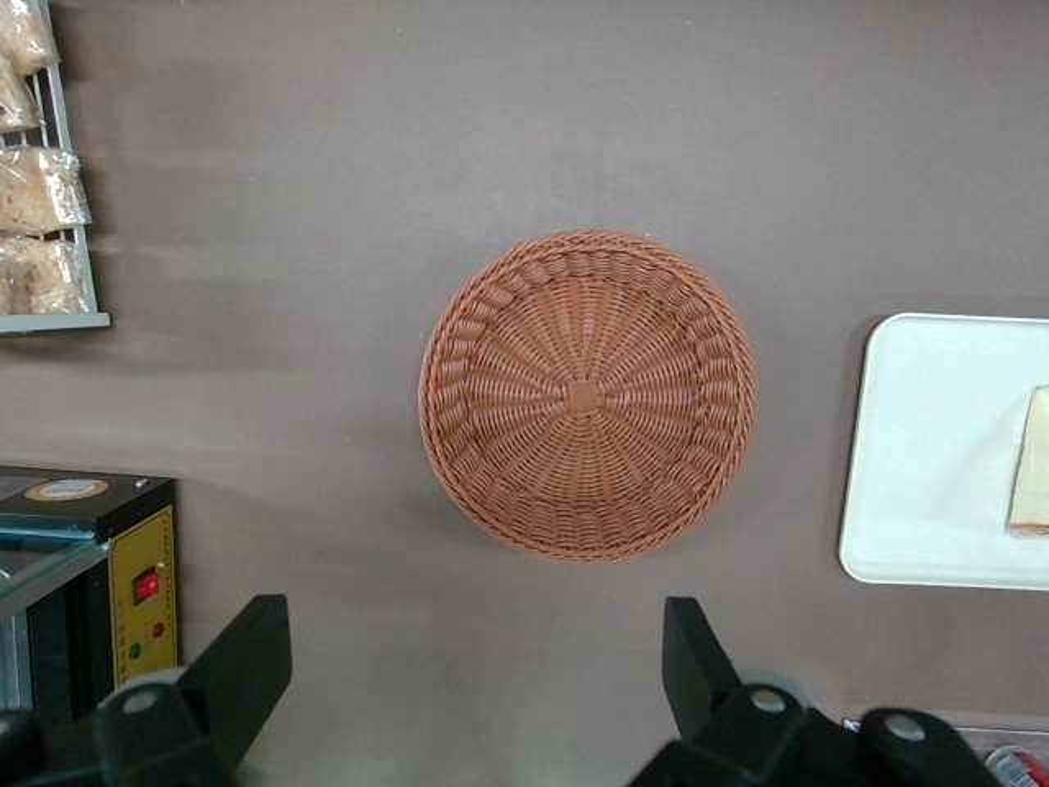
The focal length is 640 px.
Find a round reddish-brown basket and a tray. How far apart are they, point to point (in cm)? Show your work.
Round reddish-brown basket: at (587, 397), depth ≈ 59.2 cm
Tray: at (948, 377), depth ≈ 59.7 cm
Gap across the image ≈ 34.2 cm
Depth gap = 59.7 − 59.2 = 0.5 cm
Total distance = √(gap across the image² + depth gap²) = √(34.2² + 0.5²) = 34.2 cm
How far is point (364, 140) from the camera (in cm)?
56.9
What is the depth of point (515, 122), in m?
0.565
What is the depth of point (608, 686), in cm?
65.8
